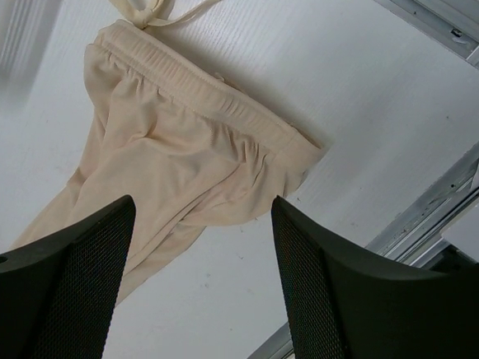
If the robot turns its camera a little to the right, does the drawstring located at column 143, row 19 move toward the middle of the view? no
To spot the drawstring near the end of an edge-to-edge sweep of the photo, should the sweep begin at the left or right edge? right
